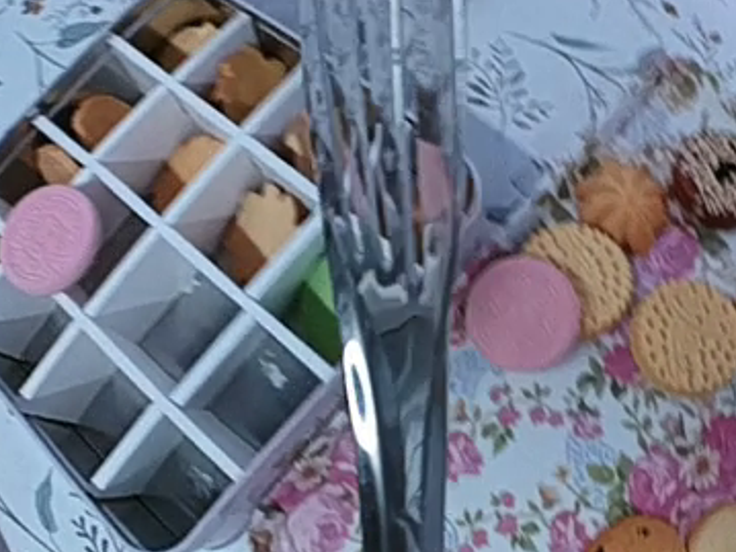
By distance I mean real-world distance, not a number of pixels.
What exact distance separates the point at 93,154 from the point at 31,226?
38mm

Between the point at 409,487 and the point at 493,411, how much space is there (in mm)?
195

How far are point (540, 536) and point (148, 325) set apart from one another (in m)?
0.18

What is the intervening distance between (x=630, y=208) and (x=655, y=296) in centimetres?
3.9

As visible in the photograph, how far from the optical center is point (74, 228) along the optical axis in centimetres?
25.3

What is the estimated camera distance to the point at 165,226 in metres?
0.26

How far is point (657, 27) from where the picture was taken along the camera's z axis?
0.32m

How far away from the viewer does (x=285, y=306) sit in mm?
259

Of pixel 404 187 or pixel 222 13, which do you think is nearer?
pixel 404 187

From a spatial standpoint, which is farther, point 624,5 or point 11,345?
point 624,5

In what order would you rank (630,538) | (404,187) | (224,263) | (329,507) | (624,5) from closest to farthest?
(404,187)
(630,538)
(329,507)
(224,263)
(624,5)

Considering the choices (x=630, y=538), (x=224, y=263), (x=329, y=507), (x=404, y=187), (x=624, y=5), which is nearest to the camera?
(x=404, y=187)

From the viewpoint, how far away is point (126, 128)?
271 millimetres

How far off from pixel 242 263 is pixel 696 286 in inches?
7.25

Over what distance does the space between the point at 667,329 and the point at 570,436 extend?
57 millimetres

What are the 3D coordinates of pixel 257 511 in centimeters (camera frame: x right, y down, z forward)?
(-4.3, 8.8, 25.1)

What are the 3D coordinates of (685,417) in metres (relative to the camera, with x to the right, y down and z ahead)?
(0.128, 0.056, 0.257)

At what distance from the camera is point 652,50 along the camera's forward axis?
314mm

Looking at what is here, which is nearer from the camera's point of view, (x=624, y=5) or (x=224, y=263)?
(x=224, y=263)

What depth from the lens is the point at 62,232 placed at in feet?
0.83

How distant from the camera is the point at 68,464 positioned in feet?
0.76

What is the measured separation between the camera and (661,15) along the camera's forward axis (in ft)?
1.05

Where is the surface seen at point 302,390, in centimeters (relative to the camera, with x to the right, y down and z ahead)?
(-2.6, 4.5, 27.0)
